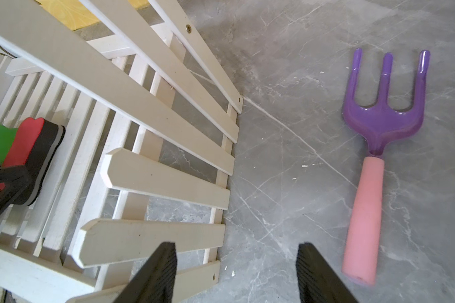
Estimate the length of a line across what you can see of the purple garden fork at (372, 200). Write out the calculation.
Physical size ~ 21.0 cm
Edge pixels: (364, 284), (389, 52)
Size in pixels = sqrt((389 - 364)**2 + (284 - 52)**2) = 233 px
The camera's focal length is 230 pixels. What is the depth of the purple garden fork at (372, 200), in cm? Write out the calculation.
Distance from the camera = focal length * physical size / size in pixels = 230 * 21.0 / 233 = 20.7 cm
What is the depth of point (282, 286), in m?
0.221
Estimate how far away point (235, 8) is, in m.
0.392
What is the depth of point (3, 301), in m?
0.337
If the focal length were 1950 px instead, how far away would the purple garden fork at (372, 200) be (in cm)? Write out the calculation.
Distance from the camera = focal length * physical size / size in pixels = 1950 * 21.0 / 233 = 175.8 cm
